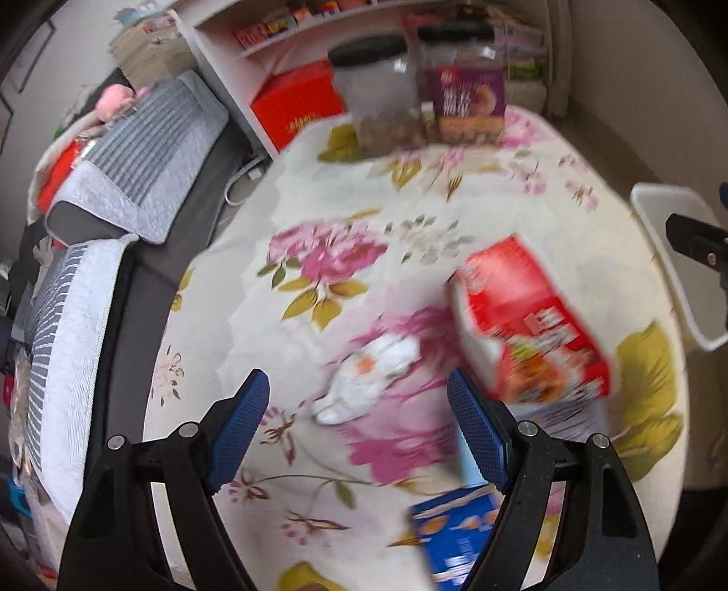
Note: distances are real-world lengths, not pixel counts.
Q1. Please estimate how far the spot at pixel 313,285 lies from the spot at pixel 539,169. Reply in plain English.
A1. Roughly 29.5 centimeters.

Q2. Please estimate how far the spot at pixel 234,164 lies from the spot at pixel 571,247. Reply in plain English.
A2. Roughly 110.7 centimeters.

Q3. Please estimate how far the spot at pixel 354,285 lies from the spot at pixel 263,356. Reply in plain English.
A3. Roughly 11.2 centimeters.

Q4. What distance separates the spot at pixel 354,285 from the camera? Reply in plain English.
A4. Close to 26.3 centimeters.

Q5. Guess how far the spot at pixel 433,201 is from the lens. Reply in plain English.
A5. Depth: 28.1 centimeters.

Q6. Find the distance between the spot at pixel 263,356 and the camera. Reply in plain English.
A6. Around 25.8 centimeters.

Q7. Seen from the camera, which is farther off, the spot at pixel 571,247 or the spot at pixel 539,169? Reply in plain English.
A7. The spot at pixel 539,169.

